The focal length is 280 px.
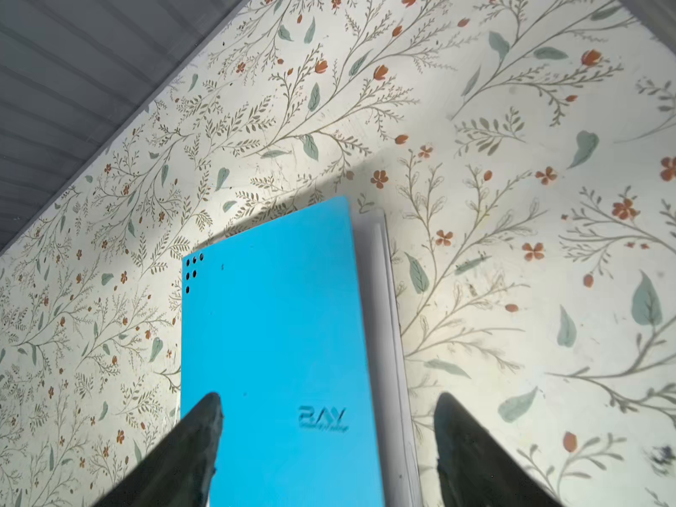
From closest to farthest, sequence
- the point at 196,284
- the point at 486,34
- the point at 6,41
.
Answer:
the point at 486,34
the point at 196,284
the point at 6,41

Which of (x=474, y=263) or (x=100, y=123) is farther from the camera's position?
(x=100, y=123)

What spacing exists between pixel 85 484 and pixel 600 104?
692 millimetres

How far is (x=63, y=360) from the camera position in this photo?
45.1cm

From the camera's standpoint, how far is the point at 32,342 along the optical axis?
49.8cm

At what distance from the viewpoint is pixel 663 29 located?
0.201 metres

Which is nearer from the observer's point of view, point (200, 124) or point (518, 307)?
point (518, 307)

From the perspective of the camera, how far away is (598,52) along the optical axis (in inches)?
8.44

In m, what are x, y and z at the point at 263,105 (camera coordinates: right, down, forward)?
(-0.093, -0.172, 0.345)

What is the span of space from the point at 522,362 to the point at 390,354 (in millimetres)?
96

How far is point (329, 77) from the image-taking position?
0.310 metres

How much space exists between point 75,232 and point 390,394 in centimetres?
58.5

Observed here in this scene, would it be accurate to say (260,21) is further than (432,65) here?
Yes

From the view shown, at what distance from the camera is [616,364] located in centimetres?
19.0

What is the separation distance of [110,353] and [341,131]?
1.408ft

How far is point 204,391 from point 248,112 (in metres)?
0.306

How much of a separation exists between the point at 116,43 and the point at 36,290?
44.6 centimetres

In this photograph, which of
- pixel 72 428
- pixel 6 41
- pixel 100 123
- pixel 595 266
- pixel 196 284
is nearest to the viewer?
pixel 595 266

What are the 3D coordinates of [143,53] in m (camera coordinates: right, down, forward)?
(-0.303, -0.293, 0.428)

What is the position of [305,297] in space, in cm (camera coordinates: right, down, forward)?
(-2.7, 3.4, 23.7)

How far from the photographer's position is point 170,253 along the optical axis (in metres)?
0.379

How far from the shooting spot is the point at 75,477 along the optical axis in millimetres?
397

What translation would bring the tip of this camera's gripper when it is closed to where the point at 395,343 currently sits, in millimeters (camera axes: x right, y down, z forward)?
(52, 23, 151)

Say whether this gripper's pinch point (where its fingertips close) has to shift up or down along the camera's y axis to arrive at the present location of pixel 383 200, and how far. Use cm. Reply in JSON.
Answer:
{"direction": "up", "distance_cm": 9.5}

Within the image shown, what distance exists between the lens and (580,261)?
204mm

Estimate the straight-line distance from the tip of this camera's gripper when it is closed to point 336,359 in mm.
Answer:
125

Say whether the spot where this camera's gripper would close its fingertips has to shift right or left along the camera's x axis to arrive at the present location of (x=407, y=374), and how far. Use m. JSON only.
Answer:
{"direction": "right", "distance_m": 0.061}
